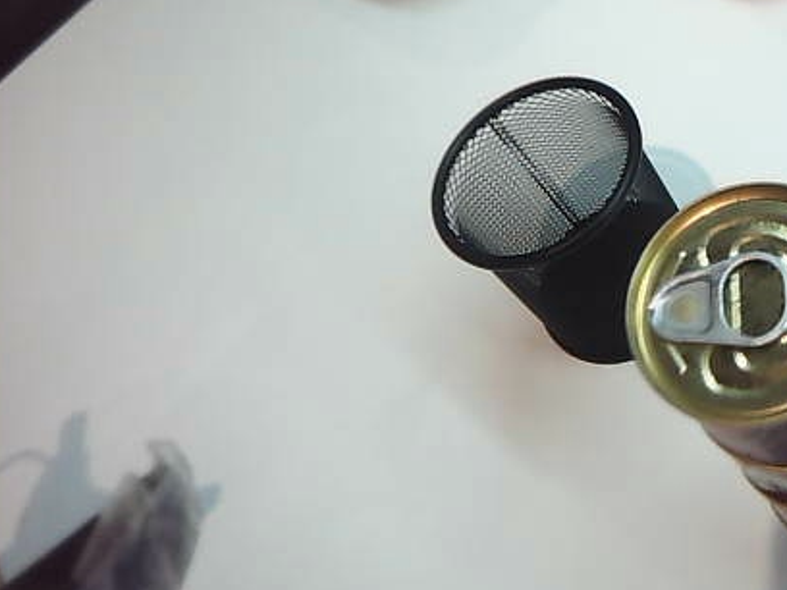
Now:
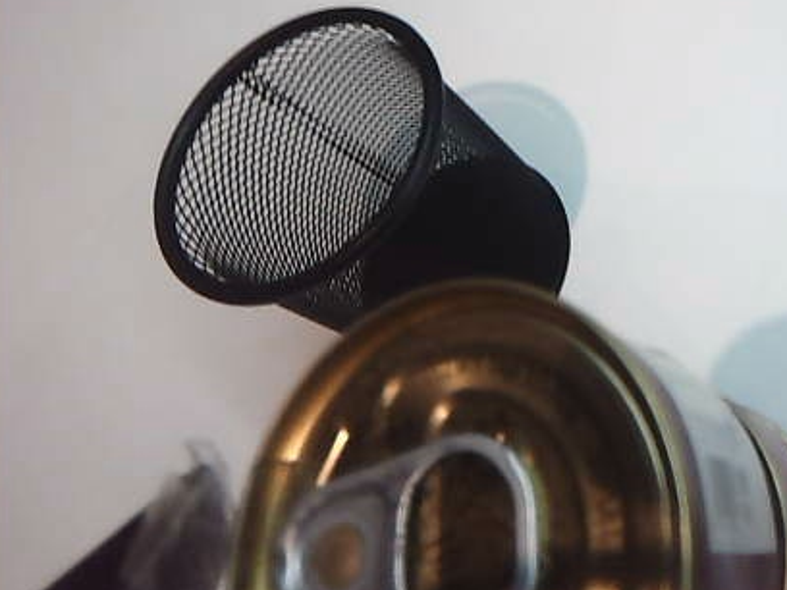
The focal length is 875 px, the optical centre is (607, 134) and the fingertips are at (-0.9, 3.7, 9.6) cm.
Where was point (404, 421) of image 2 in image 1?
[716, 251]
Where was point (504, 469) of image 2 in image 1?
[778, 266]
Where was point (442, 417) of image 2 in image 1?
[739, 247]
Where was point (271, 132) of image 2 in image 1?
[501, 163]
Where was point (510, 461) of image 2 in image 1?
[781, 263]
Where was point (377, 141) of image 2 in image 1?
[565, 182]
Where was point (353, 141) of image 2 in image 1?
[549, 179]
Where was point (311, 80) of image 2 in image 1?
[532, 128]
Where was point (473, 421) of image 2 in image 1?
[758, 248]
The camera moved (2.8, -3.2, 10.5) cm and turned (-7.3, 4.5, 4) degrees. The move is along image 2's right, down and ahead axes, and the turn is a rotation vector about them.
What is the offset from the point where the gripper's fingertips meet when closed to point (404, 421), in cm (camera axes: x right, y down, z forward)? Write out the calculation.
In image 1: (716, 251)
Lens distortion: small
Without the rotation = (716, 251) rotated by (7.3, -4.5, -4) degrees = (650, 133)
Parallax in y = 133 - 421 = -288 px
Pixels from centre = 133 - 134 = -1 px
Depth = (focal length * move down - pixels from centre * move ahead) / parallax = (875 * (-3.2) - (-1) * 10.5) / (-288) = (-2800 - (-10.5)) / (-288) = -2789.5 / (-288) = 9.7 cm
Right of the camera = (x - centre x) * depth / focal length = (404 - 607) * 9.7 / 875 = -2.3 cm
Down from the camera = (y - centre y) * depth / focal length = (421 - 134) * 9.7 / 875 = 3.2 cm
Offset = (right, down, depth) - fingertips = (-2.3, 3.2, 9.7) - (-0.9, 3.7, 9.6) = (-1.4, -0.5, 0.1) cm
Between the fingers? yes
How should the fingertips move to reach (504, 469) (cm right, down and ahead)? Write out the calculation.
In image 1: (778, 266)
Lens distortion: small
Without the rotation = (778, 266) rotated by (7.3, -4.5, -4) degrees = (711, 143)
Parallax in y = 143 - 469 = -326 px
Pixels from centre = 143 - 134 = 9 px
Depth = (focal length * move down - pixels from centre * move ahead) / parallax = (875 * (-3.2) - 9 * 10.5) / (-326) = (-2800 - 94.5) / (-326) = -2894.5 / (-326) = 8.9 cm
Right of the camera = (x - centre x) * depth / focal length = (504 - 607) * 8.9 / 875 = -1.0 cm
Down from the camera = (y - centre y) * depth / focal length = (469 - 134) * 8.9 / 875 = 3.4 cm
Offset = (right, down, depth) - fingertips = (-1.0, 3.4, 8.9) - (-0.9, 3.7, 9.6) = (-0.1, -0.3, -0.7) cm
Between the fingers? yes
